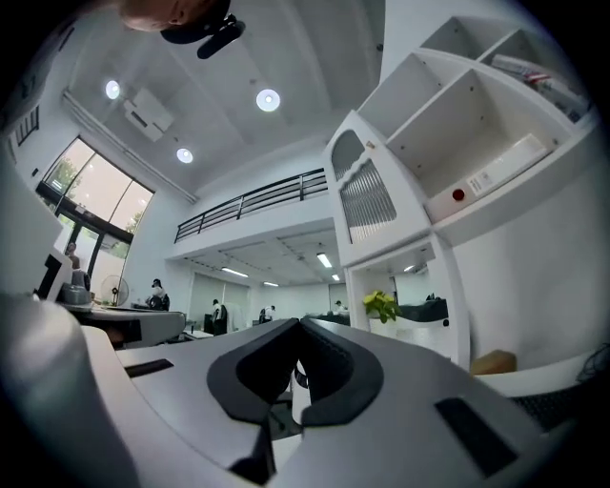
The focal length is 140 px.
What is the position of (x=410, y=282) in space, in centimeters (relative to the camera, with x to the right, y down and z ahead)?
(403.1, 131.6, 462.2)

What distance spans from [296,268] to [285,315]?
263.6 cm

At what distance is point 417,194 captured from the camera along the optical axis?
0.288 m

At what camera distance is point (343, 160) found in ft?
1.820

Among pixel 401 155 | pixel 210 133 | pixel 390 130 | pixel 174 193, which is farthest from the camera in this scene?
pixel 174 193

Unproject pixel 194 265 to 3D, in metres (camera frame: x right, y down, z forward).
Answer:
(-3.771, 0.620, 4.324)

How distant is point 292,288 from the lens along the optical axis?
6235 mm

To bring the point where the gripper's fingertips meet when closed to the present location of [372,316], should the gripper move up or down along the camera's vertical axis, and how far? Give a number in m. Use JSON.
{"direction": "down", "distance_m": 0.167}

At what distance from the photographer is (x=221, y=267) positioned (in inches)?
178.90

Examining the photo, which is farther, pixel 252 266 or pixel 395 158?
pixel 252 266

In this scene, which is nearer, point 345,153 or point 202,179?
point 345,153

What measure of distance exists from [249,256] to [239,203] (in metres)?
1.496

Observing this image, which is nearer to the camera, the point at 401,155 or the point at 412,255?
the point at 412,255

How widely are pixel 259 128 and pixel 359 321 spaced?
4908 millimetres

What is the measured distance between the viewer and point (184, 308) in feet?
11.984

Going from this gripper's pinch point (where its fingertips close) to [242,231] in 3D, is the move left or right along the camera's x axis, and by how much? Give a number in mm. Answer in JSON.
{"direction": "left", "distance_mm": 1149}

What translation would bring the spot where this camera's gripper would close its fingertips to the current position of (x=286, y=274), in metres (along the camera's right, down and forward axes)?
(-0.616, 0.965, 5.171)

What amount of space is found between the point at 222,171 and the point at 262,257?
315.8 centimetres

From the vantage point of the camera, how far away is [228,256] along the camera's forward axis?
385.5cm

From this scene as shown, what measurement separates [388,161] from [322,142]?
143.98 inches

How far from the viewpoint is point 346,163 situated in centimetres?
53.4

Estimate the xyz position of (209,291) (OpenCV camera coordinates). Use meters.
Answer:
(-3.526, 1.636, 4.743)

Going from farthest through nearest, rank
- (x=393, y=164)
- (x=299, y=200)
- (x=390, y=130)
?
(x=299, y=200), (x=390, y=130), (x=393, y=164)

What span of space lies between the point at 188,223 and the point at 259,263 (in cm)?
269.4

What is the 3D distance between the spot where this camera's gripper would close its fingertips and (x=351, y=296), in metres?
0.381

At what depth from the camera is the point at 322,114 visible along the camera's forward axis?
10.275 feet

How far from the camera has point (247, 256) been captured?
3.923 meters
